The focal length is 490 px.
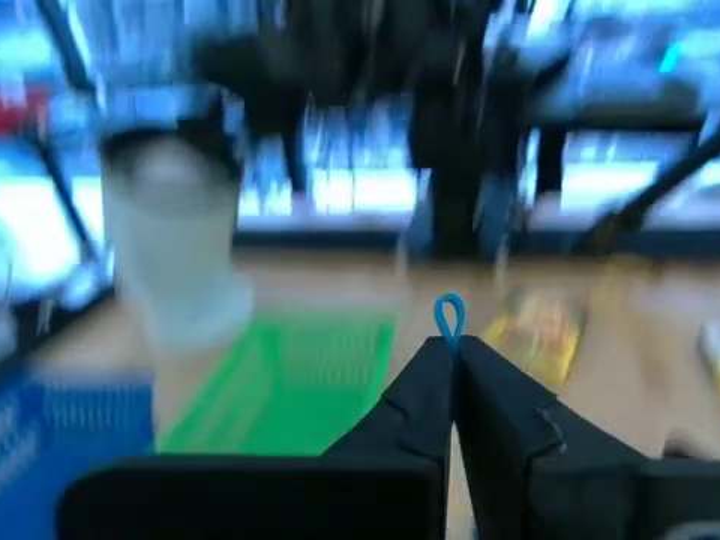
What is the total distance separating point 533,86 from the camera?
2.830ft

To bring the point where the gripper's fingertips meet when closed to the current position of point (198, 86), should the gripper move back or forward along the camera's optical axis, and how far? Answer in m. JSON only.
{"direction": "forward", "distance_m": 0.196}

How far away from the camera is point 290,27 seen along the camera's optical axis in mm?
285

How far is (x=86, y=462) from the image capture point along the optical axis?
0.35 metres

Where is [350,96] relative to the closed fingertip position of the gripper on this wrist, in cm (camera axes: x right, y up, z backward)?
(-2.6, 13.4, -21.4)

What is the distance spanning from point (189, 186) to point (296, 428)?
211 mm

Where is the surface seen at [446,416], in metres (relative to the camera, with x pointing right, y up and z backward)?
(0.012, -0.021, -0.068)

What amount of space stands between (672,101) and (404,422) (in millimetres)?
928

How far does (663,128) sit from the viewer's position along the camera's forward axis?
2.528 feet

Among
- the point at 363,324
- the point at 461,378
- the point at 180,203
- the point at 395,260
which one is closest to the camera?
the point at 461,378

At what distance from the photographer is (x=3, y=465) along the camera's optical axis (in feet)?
1.10

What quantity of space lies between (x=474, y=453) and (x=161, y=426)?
350 mm

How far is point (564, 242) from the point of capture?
500 millimetres

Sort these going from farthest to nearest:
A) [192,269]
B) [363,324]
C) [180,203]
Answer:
[192,269] > [180,203] > [363,324]

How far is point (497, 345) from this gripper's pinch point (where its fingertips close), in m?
0.29

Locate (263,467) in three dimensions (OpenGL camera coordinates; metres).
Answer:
(-0.007, -0.014, -0.035)

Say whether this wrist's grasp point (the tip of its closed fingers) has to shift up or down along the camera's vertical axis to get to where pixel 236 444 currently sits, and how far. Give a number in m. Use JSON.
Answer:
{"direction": "down", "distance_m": 0.098}

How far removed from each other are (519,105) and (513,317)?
22.17 inches

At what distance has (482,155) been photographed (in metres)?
0.46

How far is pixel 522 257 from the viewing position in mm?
507

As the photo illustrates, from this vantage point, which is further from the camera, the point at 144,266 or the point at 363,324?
the point at 144,266

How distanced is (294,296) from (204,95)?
0.26m

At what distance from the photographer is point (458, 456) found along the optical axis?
304mm

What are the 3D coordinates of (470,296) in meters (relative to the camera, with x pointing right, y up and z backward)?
(0.110, -0.026, -0.475)

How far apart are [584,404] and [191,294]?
0.34 metres

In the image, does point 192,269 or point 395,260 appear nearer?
point 192,269

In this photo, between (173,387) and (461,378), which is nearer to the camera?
(461,378)
